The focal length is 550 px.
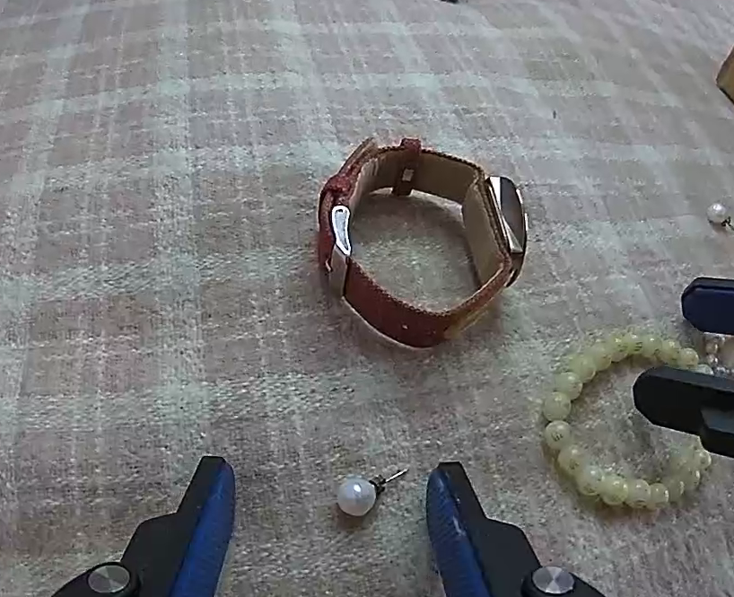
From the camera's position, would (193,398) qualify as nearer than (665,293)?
Yes

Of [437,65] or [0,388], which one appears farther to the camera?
[437,65]

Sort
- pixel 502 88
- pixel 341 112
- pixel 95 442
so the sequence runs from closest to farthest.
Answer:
pixel 95 442 → pixel 341 112 → pixel 502 88

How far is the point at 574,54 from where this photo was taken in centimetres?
24.2

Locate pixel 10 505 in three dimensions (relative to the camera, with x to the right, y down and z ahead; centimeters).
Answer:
(-8.3, 4.8, 10.3)

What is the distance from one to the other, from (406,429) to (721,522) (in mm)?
104

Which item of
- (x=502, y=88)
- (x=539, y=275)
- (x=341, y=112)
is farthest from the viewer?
(x=502, y=88)

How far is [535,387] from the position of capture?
14.4 centimetres

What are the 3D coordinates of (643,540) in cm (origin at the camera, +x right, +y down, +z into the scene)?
(7.6, 6.4, 12.5)

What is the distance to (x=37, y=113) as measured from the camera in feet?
0.550

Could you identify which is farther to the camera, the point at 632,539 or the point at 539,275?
the point at 539,275

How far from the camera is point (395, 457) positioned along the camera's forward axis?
128mm

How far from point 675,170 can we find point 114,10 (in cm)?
25.7

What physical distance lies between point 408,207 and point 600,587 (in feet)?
0.403

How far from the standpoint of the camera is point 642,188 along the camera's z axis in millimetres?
196

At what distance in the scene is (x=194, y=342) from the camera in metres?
0.134

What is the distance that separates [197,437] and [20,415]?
47 millimetres

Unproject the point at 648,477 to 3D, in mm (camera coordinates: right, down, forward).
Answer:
(80, 48, 135)

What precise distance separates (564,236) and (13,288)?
17.0 centimetres

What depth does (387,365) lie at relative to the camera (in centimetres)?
14.0

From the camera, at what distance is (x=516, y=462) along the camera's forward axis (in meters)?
0.132

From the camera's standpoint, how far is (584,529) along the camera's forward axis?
0.412 ft
